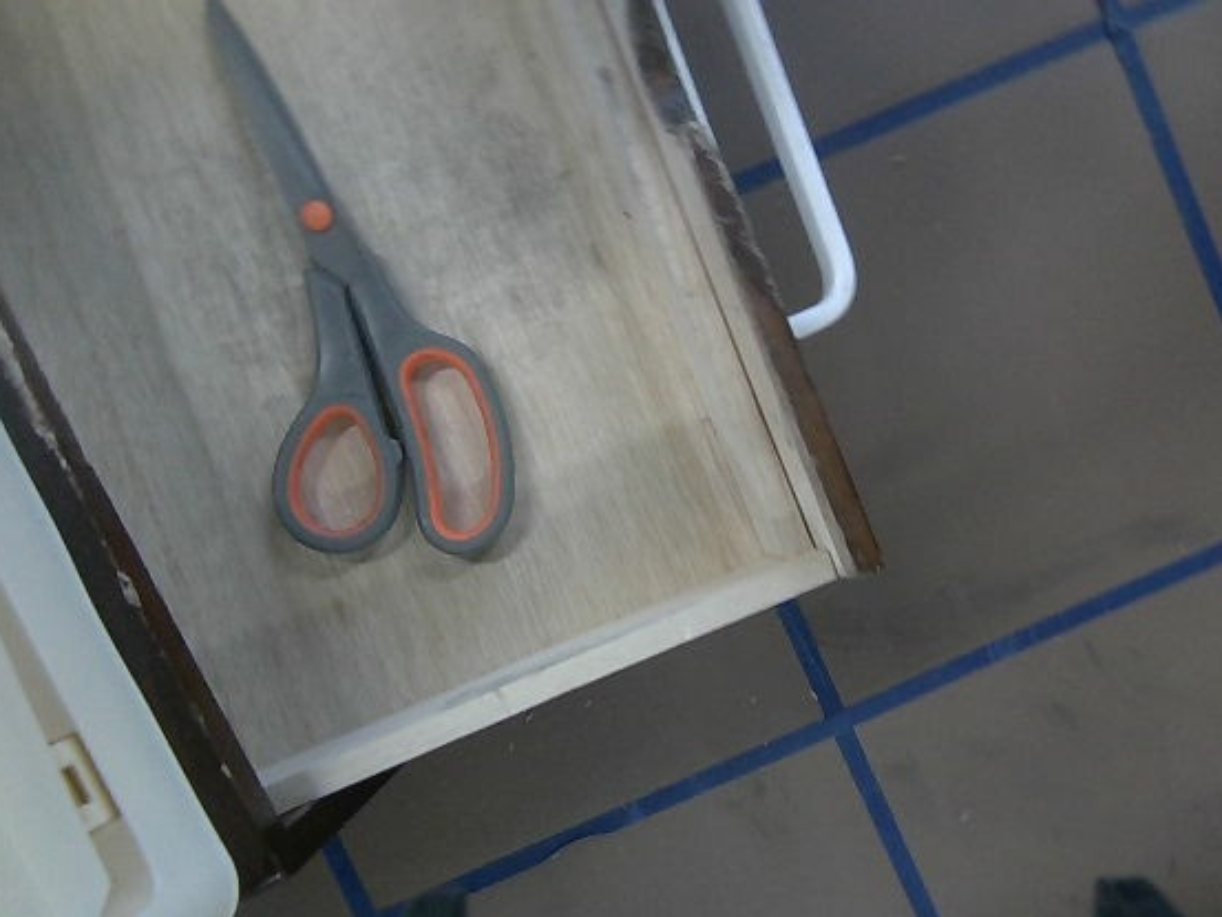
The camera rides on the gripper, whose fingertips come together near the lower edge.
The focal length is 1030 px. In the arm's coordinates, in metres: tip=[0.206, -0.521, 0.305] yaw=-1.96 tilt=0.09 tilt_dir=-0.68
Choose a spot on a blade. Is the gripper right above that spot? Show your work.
Blade: at (275, 127)
Going straight down, the gripper lands at: (712, 649)
Offset right in the image ≈ -0.144 m
Offset up in the image ≈ 0.192 m
Image right, in the arm's axes = (cos(yaw), sin(yaw)) = (cos(-1.96), sin(-1.96)) = (-0.379, -0.925)
Image up, in the arm's axes = (-sin(yaw), cos(yaw)) = (0.925, -0.379)
Move = offset right × image right + offset up × image up = -0.144 × (-0.379, -0.925) + 0.192 × (0.925, -0.379) = (0.232, 0.060) m
Goal = tip + move = (0.206, -0.521) + (0.232, 0.060) = (0.438, -0.461) m
Length of the move = √(0.232² + 0.060²) = 0.240 m
Lined up (within 0.02 m)? 0.240 ≥ 0.02, so no
